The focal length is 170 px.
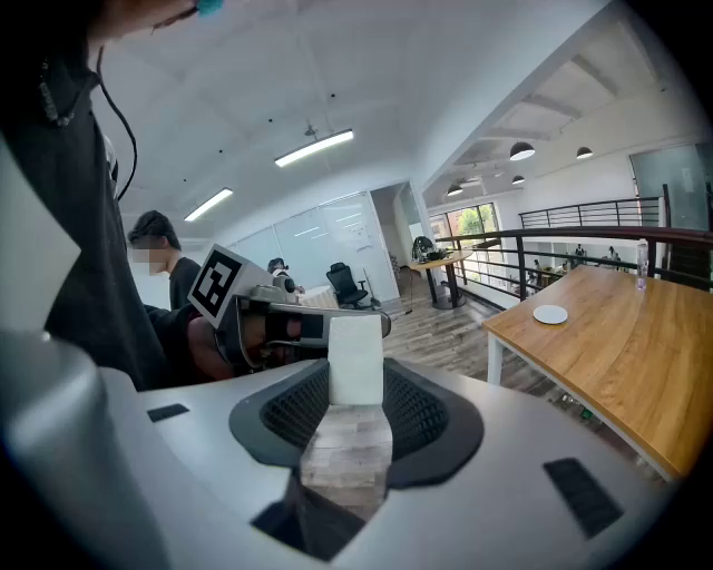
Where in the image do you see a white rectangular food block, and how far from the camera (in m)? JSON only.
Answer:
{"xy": [358, 360], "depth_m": 0.101}

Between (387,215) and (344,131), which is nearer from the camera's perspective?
(344,131)

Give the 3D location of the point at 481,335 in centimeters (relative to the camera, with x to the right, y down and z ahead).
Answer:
(134.9, 58.5, 154.1)

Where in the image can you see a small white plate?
(549,314)

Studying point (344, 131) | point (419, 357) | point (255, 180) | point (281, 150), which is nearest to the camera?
point (419, 357)

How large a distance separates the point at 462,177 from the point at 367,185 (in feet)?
13.498

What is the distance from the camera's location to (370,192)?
331.1cm

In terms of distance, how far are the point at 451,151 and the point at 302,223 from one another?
9.809 ft

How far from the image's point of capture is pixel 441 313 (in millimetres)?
2335

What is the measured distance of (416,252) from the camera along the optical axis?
8.928 feet

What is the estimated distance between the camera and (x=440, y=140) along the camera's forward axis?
75.03 inches

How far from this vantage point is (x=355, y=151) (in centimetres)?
298.1

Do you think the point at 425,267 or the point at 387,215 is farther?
the point at 387,215

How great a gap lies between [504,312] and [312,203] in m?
3.602

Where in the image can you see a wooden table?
(624,357)

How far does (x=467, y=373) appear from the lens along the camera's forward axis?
3.921 ft

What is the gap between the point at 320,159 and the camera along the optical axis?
3.007 meters

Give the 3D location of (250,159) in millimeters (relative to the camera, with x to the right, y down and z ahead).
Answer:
(-2051, -2346, 2516)

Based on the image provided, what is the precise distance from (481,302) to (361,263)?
7.635 ft

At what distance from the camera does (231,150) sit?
212.7 cm
